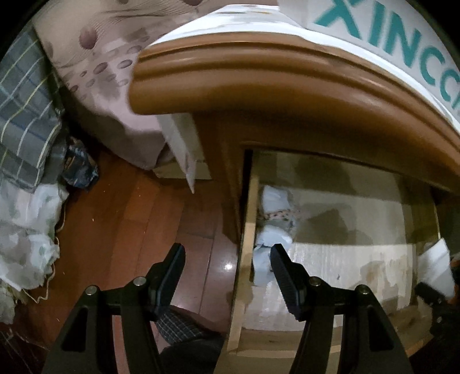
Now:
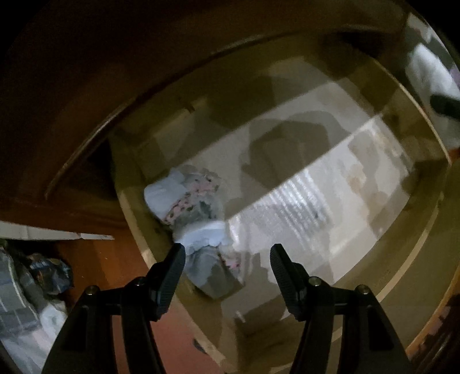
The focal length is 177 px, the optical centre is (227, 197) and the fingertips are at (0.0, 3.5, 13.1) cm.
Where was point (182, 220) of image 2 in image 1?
[276, 222]
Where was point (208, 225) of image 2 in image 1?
[284, 236]
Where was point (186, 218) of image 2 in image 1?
[278, 223]
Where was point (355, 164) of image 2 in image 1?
[378, 265]
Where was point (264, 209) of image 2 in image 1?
[314, 252]
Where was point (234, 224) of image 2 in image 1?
[293, 248]
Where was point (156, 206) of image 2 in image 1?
[267, 203]
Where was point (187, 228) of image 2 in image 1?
[275, 229]
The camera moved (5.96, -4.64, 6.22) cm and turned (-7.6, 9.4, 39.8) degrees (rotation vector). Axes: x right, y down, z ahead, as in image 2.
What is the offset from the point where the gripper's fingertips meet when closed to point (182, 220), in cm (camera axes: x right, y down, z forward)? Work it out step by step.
Same point in image 1: (276, 222)
Lens distortion: small
With the camera's turn undone = (276, 222) rotated by (7.6, -9.4, -39.8) degrees = (245, 173)
Disparity in x = 245 - 182 = 63 px
Pixels from centre = 245 - 227 = 18 px
Depth = (focal length · move right - pixels from centre · move ahead) / disparity = (177 · 5.96 - 18 · 6.22) / 63 = (1054.92 - 111.96) / 63 = 942.96 / 63 = 15.0 cm
Right of the camera = (x - centre x) · depth / focal length = (182 - 227) · 15.0 / 177 = -3.8 cm
Down from the camera = (y - centre y) · depth / focal length = (220 - 197) · 15.0 / 177 = 1.9 cm
From the fingertips = (right, down, depth) - fingertips = (-3.8, 1.9, 15.0) - (0.0, 3.5, 13.1) = (-3.8, -1.6, 1.9) cm
If I closed now, would that point be between the fingertips? no
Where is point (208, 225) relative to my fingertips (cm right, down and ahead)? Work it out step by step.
Same point in image 1: (284, 236)
Lens distortion: too large to triangulate
Estimated depth ≈ 14.7 cm
Right of the camera = (x - centre x) · depth / focal length = (208 - 227) · 14.7 / 177 = -1.6 cm
Down from the camera = (y - centre y) · depth / focal length = (225 - 197) · 14.7 / 177 = 2.3 cm
From the fingertips = (right, down, depth) - fingertips = (-1.6, 2.3, 14.7) - (0.0, 3.5, 13.1) = (-1.6, -1.2, 1.6) cm
If I closed now, would that point be between the fingertips? no
